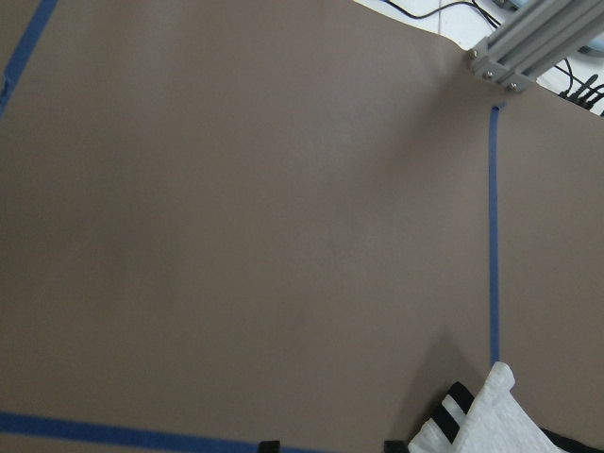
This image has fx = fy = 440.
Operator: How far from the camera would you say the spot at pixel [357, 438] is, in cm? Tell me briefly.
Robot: Depth: 29.8 cm.
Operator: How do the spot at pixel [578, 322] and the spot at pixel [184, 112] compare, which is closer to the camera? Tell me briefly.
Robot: The spot at pixel [184, 112] sits closer.
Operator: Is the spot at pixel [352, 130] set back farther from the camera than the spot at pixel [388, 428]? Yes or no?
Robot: yes
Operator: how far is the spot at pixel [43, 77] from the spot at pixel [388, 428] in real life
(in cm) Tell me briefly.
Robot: Somewhere around 33.6 cm.
